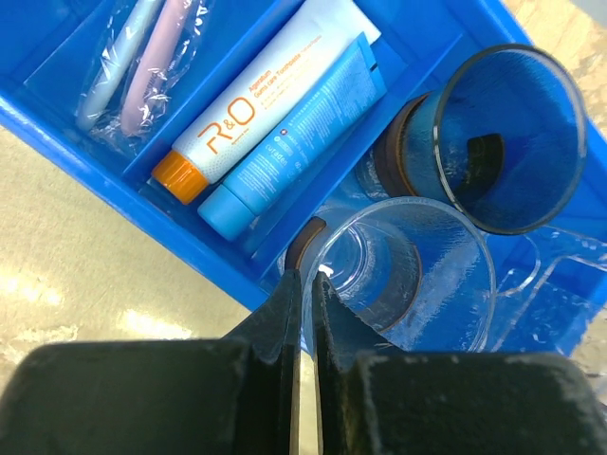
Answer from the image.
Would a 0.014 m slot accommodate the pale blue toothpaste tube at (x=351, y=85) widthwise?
Nope.
